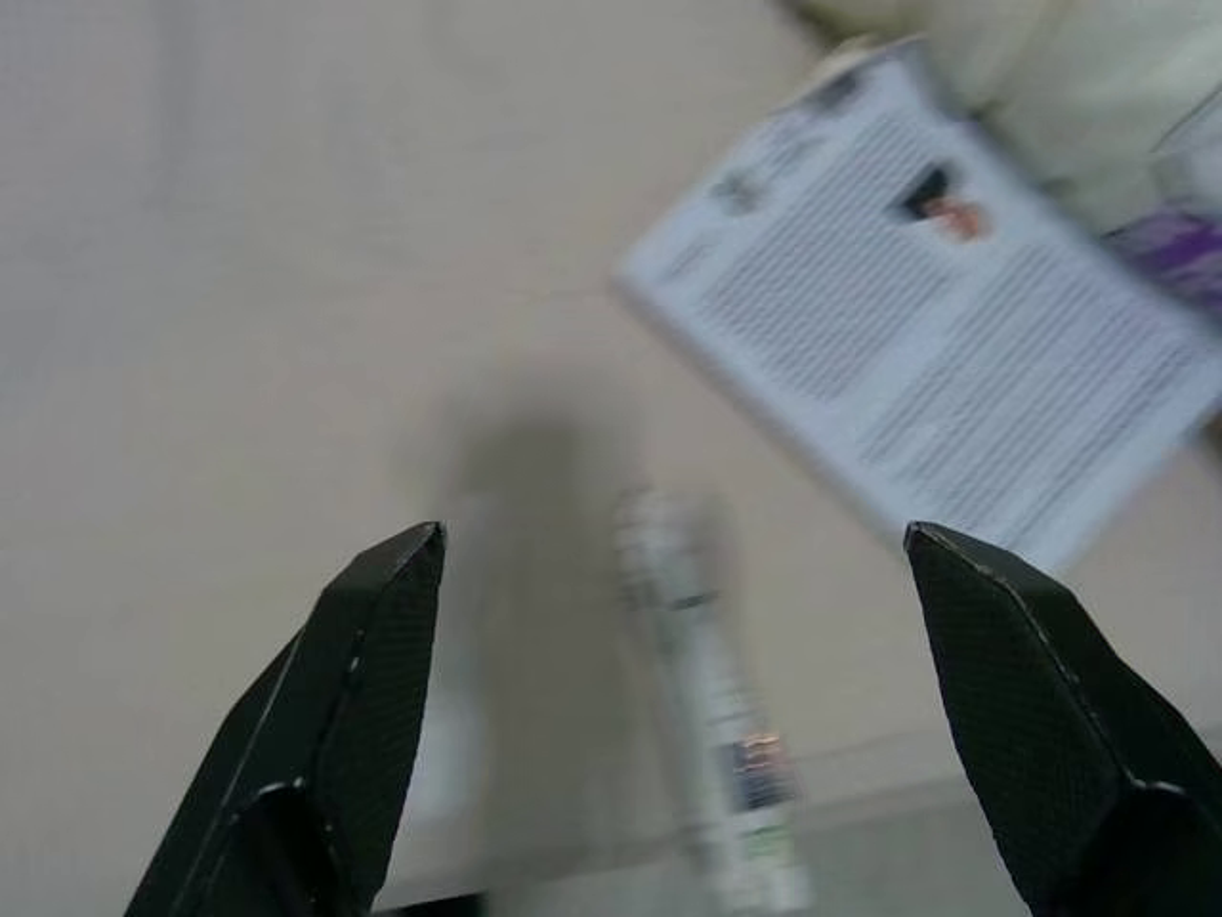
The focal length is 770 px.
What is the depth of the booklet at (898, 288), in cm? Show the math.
Actual span ≈ 20.2 cm
Opposite edges: (744, 139), (1119, 502)
Apparent span = √((1119 - 744)² + (502 - 139)²) = 522 px
Distance = focal length · actual span / apparent span = 770 · 20.2 / 522 = 29.8 cm
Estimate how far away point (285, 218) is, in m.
0.31
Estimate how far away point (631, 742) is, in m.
0.28
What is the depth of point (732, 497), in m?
0.29
